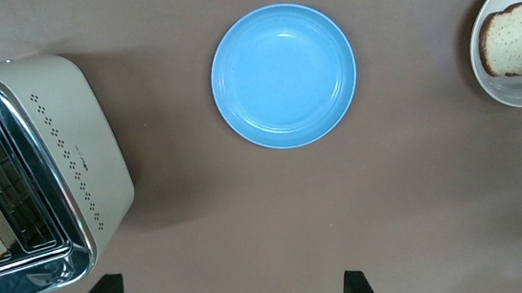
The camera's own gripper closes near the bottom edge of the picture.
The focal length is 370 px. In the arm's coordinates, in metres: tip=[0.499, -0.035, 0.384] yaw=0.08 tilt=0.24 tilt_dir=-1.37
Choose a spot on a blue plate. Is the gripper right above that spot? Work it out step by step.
Blue plate: at (283, 67)
Where the gripper would land: (243, 96)
Error right in the image ≈ 0.056 m
Error up in the image ≈ 0.039 m
Image right, in the arm's axes = (cos(yaw), sin(yaw)) = (cos(0.08), sin(0.08)) = (0.997, 0.080)
Image up, in the arm's axes = (-sin(yaw), cos(yaw)) = (-0.080, 0.997)
Move = error right × image right + error up × image up = 0.056 × (0.997, 0.080) + 0.039 × (-0.080, 0.997) = (0.053, 0.043) m
Goal = tip + move = (0.499, -0.035) + (0.053, 0.043) = (0.552, 0.008) m
Length of the move = √(0.053² + 0.043²) = 0.068 m
Lined up (within 0.02 m)? 0.068 ≥ 0.02, so no
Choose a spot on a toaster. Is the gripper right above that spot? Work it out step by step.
Toaster: at (34, 145)
Where the gripper would land: (243, 96)
Error right in the image ≈ -0.203 m
Error up in the image ≈ -0.004 m
Image right, in the arm's axes = (cos(yaw), sin(yaw)) = (cos(0.08), sin(0.08)) = (0.997, 0.080)
Image up, in the arm's axes = (-sin(yaw), cos(yaw)) = (-0.080, 0.997)
Move = error right × image right + error up × image up = -0.203 × (0.997, 0.080) + (-0.004) × (-0.080, 0.997) = (-0.202, -0.020) m
Goal = tip + move = (0.499, -0.035) + (-0.202, -0.020) = (0.297, -0.055) m
Length of the move = √((-0.202)² + (-0.020)²) = 0.203 m
Lined up (within 0.02 m)? 0.203 ≥ 0.02, so no
